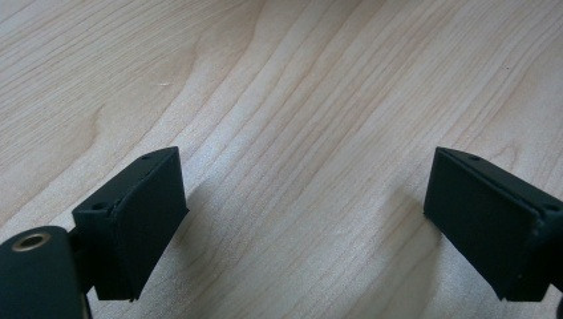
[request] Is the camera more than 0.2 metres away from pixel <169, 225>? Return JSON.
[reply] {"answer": false}
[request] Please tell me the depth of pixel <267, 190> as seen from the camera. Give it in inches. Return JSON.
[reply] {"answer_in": 4.1}
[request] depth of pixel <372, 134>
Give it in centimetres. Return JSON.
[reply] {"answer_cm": 11.2}
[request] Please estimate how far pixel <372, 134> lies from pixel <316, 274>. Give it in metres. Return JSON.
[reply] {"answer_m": 0.056}
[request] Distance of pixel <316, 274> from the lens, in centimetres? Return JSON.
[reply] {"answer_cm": 9.2}
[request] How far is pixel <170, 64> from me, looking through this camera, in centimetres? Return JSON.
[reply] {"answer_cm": 12.7}
